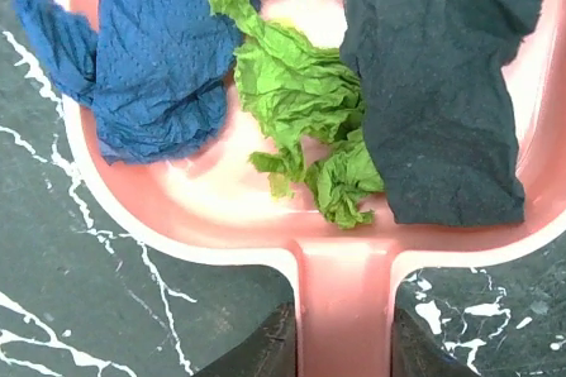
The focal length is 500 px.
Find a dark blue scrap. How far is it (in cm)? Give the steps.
Location: (150, 72)
Edge pixels: (70, 96), (208, 3)
Apparent size = √((208 - 70)² + (96 - 3)²) = 166 px
True size ≈ 4.0 cm
Distance = focal length · true size / apparent size = 500 · 4.0 / 166 = 12.0 cm
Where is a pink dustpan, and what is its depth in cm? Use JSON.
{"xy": [203, 209], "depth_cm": 15.0}
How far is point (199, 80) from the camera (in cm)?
12.6
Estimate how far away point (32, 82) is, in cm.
15.1
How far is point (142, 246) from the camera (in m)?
0.171
